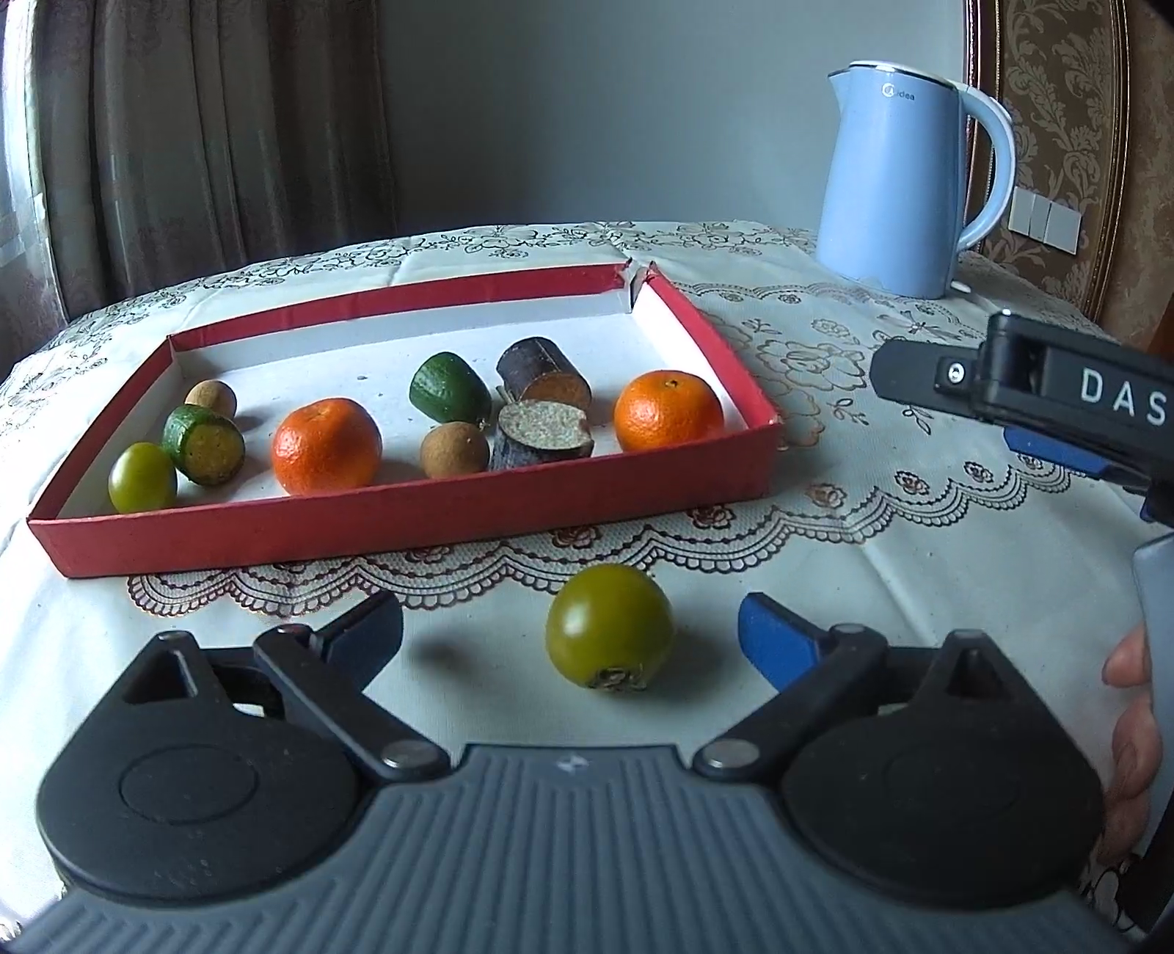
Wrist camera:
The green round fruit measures 34 mm across.
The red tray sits 178 mm from the camera.
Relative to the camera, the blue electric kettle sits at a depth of 389 mm.
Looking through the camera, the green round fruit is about 127 mm away.
